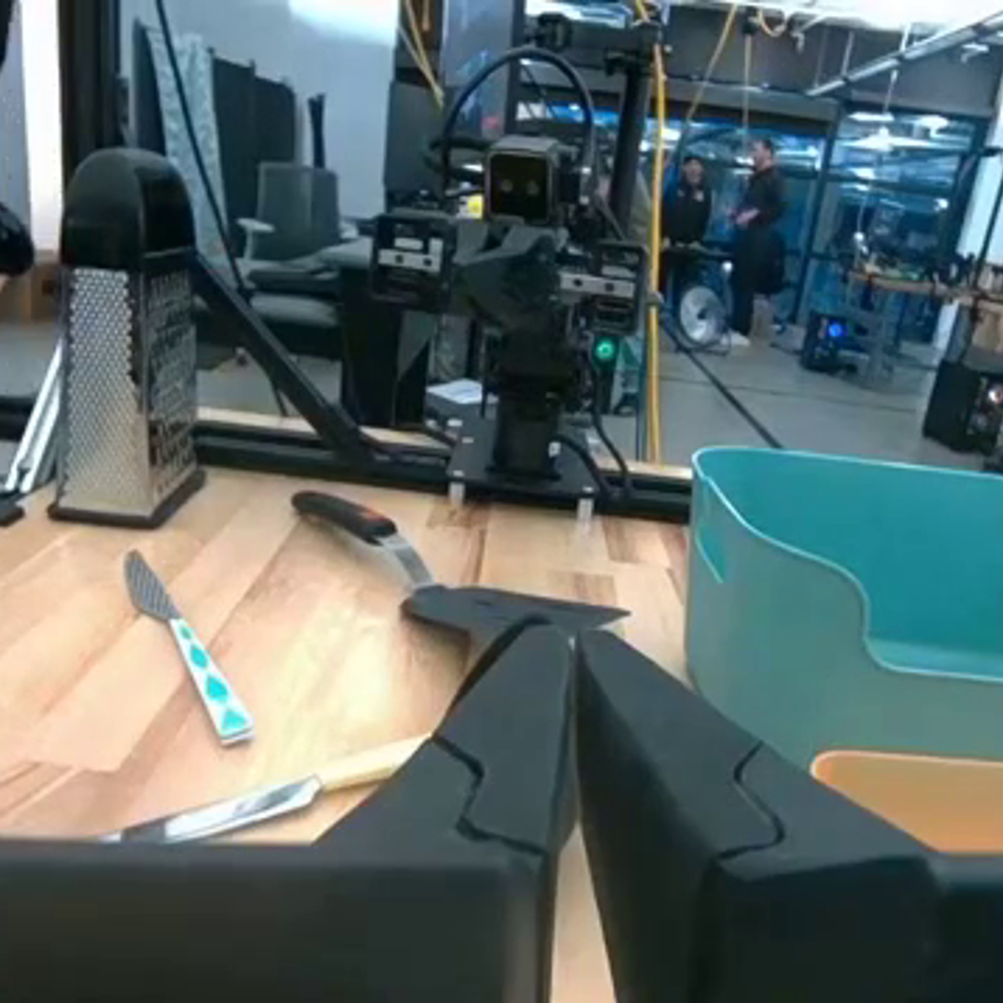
### If a robot misplaced the metal grater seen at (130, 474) onto the black handle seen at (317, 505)'s location, which direction in the image fixes it, left or right?
A) right B) left
B

### If I want to set a napkin beside the black handle on the side away from the metal grater, which side of the black handle is that in the image, right or left?
A) right B) left
A

